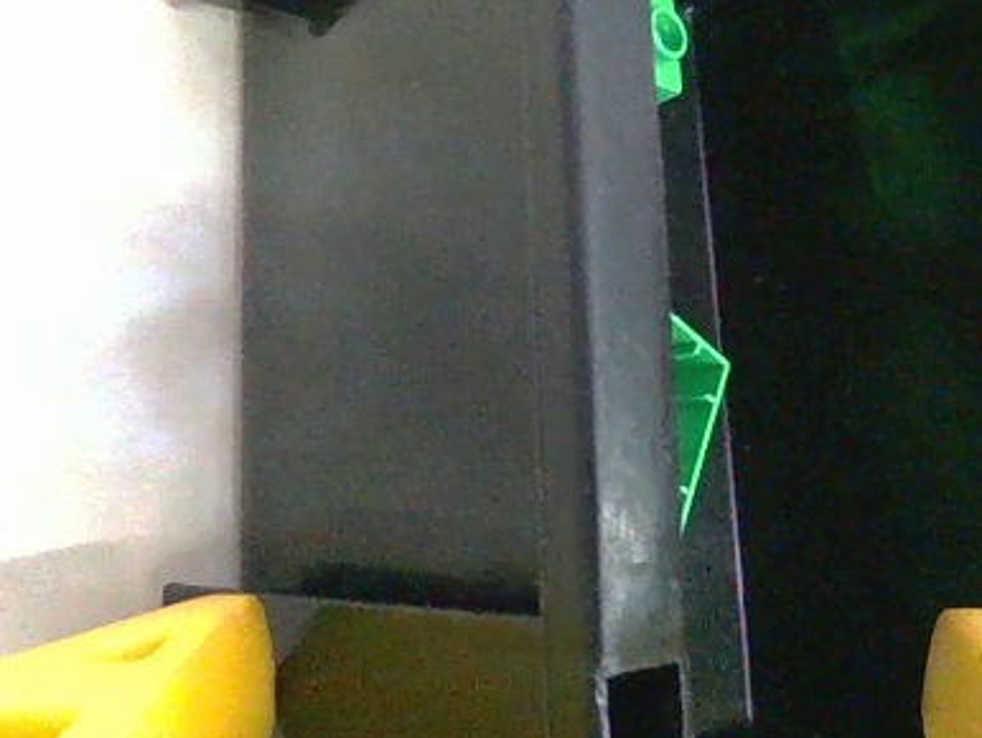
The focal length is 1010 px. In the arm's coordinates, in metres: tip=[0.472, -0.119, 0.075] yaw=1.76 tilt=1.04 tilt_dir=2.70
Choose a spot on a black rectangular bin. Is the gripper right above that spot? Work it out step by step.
Black rectangular bin: pixel (873, 194)
Where the gripper would land: (299, 642)
Gap right in the image ≈ 0.076 m
Gap up in the image ≈ 0.074 m
Image right, in the arm's axes = (cos(yaw), sin(yaw)) = (cos(1.76), sin(1.76)) = (-0.188, 0.982)
Image up, in the arm's axes = (-sin(yaw), cos(yaw)) = (-0.982, -0.188)
Move = gap right · image right + gap up · image up = 0.076 · (-0.188, 0.982) + 0.074 · (-0.982, -0.188) = (-0.087, 0.061) m
New position = tip + move = (0.472, -0.119) + (-0.087, 0.061) = (0.385, -0.058) m
Distance to move = √((-0.087)² + 0.061²) = 0.106 m
Lined up (within 0.02 m)? 0.106 ≥ 0.02, so no
